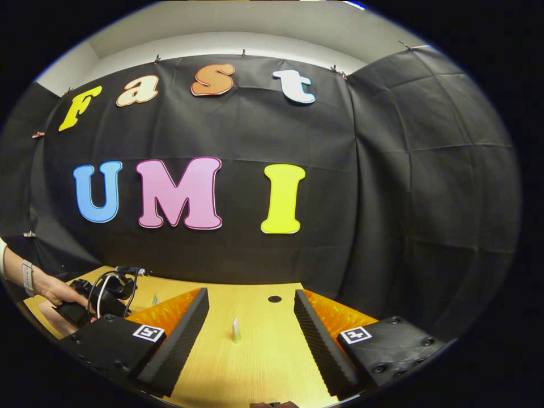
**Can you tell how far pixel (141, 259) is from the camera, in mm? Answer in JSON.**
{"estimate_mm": 630}

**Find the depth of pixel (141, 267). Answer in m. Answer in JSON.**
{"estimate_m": 0.640}

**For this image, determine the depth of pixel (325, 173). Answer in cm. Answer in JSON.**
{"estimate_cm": 72.3}

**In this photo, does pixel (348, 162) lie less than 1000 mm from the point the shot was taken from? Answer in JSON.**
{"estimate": true}

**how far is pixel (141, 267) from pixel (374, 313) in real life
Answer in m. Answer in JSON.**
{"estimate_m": 1.129}

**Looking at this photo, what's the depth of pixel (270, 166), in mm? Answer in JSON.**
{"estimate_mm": 673}

